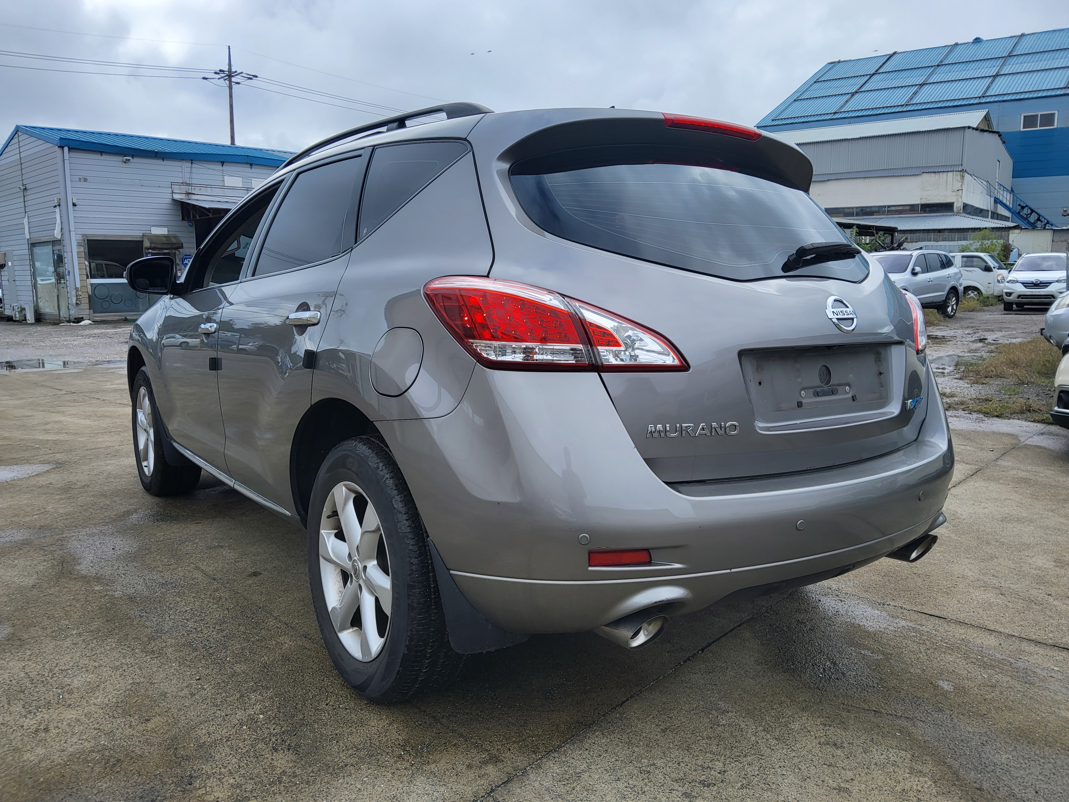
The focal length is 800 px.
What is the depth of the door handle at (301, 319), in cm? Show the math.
Edge pixels: (286, 319), (320, 317)
Real span ≈ 9.9 cm
Apparent span = √((320 - 286)² + (319 - 317)²) = 34 px
Depth = focal length · real span / apparent span = 800 · 9.9 / 34 = 232.9 cm
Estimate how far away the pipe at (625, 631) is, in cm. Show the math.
Edge pixels: (607, 638), (665, 616)
Real span ≈ 14.2 cm
Apparent span = √((665 - 607)² + (638 - 616)²) = 62 px
Depth = focal length · real span / apparent span = 800 · 14.2 / 62 = 183.2 cm
